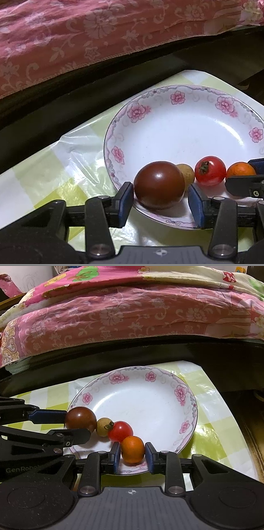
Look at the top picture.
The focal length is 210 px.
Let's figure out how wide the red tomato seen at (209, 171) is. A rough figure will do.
around 30 millimeters
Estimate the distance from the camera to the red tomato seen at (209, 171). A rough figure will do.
around 183 millimeters
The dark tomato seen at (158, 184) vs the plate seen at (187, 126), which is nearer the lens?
the dark tomato
